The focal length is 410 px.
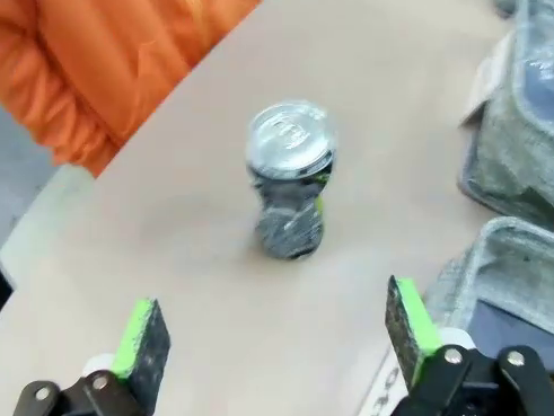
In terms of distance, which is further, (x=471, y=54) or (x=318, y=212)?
(x=471, y=54)

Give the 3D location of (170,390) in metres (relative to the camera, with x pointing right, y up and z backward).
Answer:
(-0.083, -0.145, -0.293)

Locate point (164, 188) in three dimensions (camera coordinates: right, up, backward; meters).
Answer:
(-0.112, 0.019, -0.395)

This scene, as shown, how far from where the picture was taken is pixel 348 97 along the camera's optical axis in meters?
0.442

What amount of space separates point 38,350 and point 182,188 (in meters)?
0.210

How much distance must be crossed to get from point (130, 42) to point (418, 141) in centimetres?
37.5

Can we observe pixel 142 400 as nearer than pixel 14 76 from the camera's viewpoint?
Yes

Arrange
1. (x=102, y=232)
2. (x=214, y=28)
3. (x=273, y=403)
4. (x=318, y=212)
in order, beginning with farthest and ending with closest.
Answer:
(x=214, y=28), (x=102, y=232), (x=318, y=212), (x=273, y=403)

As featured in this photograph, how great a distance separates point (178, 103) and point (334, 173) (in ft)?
0.672

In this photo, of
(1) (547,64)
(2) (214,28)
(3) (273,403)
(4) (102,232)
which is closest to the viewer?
(3) (273,403)

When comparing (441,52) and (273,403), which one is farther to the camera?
(441,52)

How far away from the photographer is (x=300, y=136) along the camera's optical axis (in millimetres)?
249

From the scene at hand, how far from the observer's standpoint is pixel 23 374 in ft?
0.981

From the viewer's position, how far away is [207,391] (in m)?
0.292

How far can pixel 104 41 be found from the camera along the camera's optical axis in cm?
45.1

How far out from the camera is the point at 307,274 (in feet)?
1.109

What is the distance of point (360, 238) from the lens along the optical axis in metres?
0.351

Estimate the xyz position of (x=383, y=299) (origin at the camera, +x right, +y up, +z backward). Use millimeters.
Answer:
(87, -75, -321)

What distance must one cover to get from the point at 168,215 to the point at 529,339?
344 mm

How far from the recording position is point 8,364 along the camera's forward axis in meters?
0.304

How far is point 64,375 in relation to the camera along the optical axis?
30.0 centimetres

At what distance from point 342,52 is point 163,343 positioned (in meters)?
0.444

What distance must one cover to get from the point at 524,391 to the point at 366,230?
279mm
